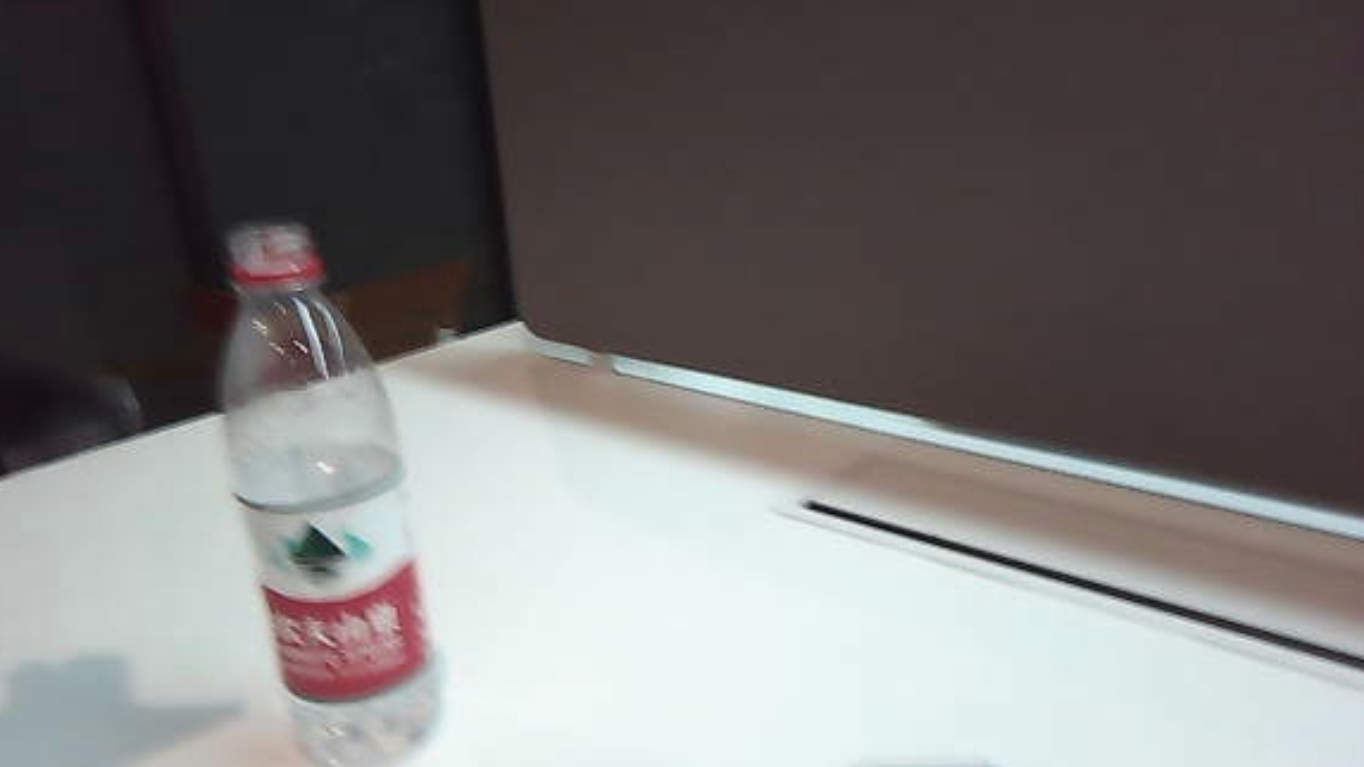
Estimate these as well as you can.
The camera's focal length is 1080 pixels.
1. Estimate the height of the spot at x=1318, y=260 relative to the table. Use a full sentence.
The spot at x=1318, y=260 is 15.5 cm above the table.
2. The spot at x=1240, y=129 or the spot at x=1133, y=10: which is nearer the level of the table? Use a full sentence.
The one that's lower is the spot at x=1240, y=129.
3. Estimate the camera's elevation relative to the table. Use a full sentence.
The camera is 29.5 cm above the table.
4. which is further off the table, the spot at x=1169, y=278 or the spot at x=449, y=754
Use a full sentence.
The one that's higher is the spot at x=1169, y=278.
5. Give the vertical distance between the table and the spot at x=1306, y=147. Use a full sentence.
Measured up from the table, the spot at x=1306, y=147 is at 20.9 cm.
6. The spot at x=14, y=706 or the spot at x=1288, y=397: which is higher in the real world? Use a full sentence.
Of the spot at x=14, y=706 and the spot at x=1288, y=397, the spot at x=1288, y=397 is higher.
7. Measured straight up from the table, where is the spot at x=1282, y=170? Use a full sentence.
Measured up from the table, the spot at x=1282, y=170 is at 19.7 cm.
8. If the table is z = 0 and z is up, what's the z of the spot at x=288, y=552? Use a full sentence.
The spot at x=288, y=552 is 10.8 cm above the table.
